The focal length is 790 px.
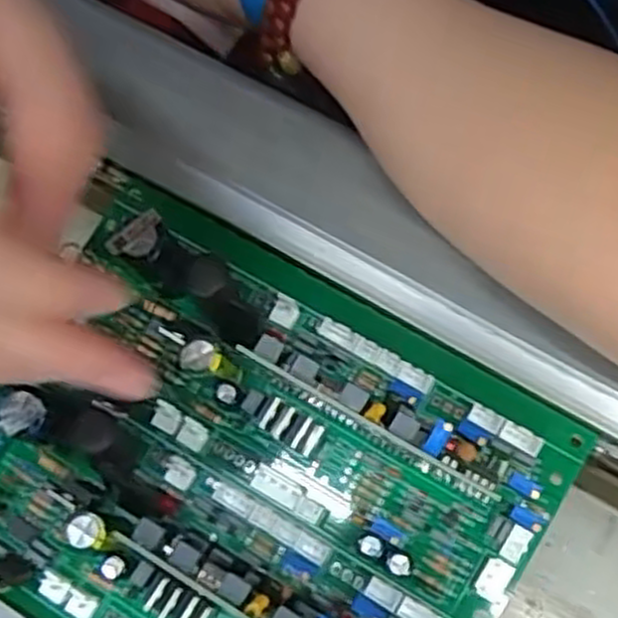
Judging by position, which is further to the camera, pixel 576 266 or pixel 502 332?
pixel 502 332

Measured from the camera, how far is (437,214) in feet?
0.776

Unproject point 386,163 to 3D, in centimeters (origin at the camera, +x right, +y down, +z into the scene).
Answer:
(2.5, -4.5, 25.4)

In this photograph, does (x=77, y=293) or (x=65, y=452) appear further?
(x=65, y=452)

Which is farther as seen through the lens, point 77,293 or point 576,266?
point 576,266

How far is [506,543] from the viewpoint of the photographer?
0.221 meters

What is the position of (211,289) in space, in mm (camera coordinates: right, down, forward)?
(-29, -5, 246)

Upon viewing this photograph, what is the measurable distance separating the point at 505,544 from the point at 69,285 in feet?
0.452

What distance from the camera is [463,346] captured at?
0.250 metres

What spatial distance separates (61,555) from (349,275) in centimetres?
12.5

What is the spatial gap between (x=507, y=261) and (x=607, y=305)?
0.032 m

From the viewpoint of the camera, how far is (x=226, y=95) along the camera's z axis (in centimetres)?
28.7

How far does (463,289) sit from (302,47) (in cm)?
10.0

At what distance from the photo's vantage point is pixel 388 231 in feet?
0.840

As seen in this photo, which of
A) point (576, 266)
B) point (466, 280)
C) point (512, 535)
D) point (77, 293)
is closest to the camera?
point (77, 293)

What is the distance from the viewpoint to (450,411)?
0.795ft

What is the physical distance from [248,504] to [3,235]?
11.5 centimetres

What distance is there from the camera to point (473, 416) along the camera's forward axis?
23.4 cm

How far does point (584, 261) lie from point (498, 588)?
3.77 inches

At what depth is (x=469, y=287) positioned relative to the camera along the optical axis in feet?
0.799

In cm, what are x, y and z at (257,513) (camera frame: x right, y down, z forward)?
(-1.5, 6.2, 23.9)

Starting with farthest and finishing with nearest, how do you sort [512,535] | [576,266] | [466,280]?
[466,280]
[512,535]
[576,266]

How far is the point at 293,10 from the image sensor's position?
27.5 cm
